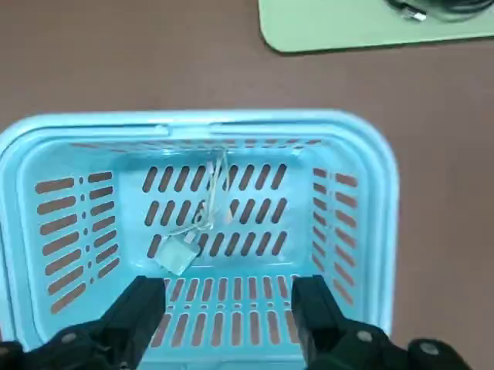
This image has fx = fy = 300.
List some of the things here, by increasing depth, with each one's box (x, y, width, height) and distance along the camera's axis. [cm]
1. light blue plastic basket: [0, 110, 398, 259], 33.2 cm
2. green mat: [259, 0, 235, 52], 37.9 cm

